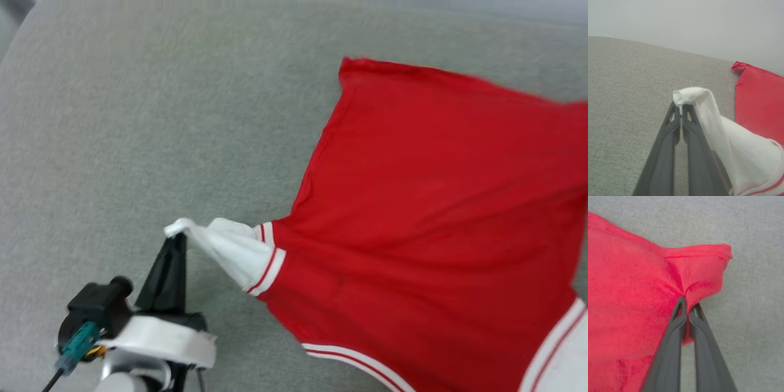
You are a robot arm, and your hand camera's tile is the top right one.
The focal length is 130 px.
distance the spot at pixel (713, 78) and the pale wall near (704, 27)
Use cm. ~33.0 cm
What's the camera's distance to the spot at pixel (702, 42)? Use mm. ~566 mm
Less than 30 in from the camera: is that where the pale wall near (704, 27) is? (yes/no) yes
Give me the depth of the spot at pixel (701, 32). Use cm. ~54.0 cm
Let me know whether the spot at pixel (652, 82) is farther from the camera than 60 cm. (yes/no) no
